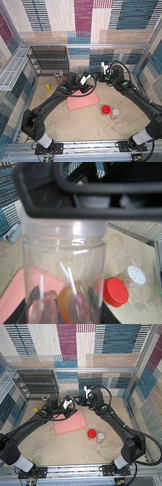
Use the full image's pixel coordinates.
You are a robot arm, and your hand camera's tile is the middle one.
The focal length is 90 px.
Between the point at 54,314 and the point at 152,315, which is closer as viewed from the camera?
the point at 54,314

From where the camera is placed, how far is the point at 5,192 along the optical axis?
0.340 meters

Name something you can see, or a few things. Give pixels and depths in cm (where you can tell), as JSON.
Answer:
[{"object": "clear jar", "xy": [64, 257]}, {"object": "lollipops", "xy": [70, 296], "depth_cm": 5.5}]

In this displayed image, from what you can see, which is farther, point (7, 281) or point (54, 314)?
point (7, 281)

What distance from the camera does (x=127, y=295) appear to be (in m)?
0.281

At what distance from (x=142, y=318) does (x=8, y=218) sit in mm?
673

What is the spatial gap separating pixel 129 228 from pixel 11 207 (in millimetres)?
704

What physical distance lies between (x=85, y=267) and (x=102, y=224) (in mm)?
36

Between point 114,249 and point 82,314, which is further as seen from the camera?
point 114,249

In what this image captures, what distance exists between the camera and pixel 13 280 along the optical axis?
0.952 ft

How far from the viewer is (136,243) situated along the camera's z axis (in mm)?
597

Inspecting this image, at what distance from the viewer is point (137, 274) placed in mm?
309

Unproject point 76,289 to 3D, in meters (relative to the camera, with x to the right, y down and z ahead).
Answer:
(-0.003, 0.027, 0.058)

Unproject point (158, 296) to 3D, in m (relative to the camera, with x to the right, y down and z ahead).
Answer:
(0.295, 0.196, 0.426)

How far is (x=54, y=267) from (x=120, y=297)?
10.73 inches

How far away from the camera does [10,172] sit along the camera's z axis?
0.327 m

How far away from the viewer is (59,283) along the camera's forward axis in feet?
0.184

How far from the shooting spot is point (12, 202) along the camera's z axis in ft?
1.268
